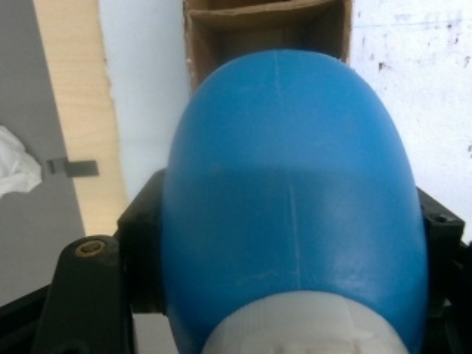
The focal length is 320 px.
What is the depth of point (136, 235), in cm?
7.6
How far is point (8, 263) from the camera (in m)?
1.241
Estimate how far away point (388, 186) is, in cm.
7.1
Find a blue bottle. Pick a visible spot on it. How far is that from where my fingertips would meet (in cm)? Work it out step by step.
Where the fingertips would meet: at (269, 198), depth ≈ 11.4 cm
Blue bottle: at (292, 217), depth ≈ 6.5 cm
Forward = object depth − fingertip depth = 6.5 − 11.4 = -4.9 cm
Right of the fingertips ≈ 0.1 cm
Down from the fingertips ≈ 0.1 cm
Straight-line distance = √(forward² + right² + down²) = √((-4.9)² + 0.1² + 0.1²) = 4.9 cm
